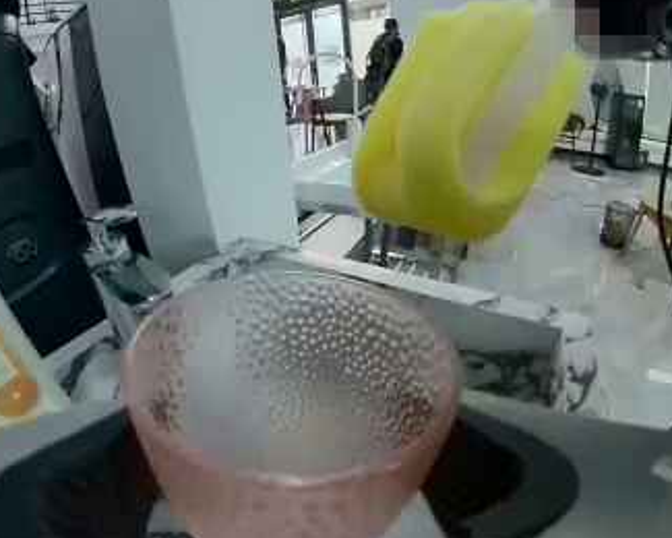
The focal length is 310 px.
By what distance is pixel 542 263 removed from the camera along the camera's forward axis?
1837 mm

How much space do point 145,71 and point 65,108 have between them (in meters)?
0.655

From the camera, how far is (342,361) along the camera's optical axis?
112mm

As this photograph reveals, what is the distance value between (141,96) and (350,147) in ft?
2.602

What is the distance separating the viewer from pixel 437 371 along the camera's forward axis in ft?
0.298

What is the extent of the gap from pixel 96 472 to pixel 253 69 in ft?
1.655

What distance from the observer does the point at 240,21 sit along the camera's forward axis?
0.358 m

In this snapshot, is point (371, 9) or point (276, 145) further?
point (371, 9)

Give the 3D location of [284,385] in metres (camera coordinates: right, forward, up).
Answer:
(-0.018, 0.113, -0.044)

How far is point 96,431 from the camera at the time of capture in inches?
2.25

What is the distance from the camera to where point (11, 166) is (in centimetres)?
32.4

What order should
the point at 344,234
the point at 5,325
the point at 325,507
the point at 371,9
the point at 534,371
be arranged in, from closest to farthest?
the point at 325,507 → the point at 5,325 → the point at 534,371 → the point at 344,234 → the point at 371,9

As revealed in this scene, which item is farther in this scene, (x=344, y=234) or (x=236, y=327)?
(x=344, y=234)

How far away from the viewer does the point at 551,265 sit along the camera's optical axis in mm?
1815

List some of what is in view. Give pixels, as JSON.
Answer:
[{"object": "pink dimpled glass cup", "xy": [290, 414]}]

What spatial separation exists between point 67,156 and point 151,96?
2.415 feet

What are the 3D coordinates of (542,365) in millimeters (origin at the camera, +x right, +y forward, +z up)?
(214, 299, -99)

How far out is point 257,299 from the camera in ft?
0.339
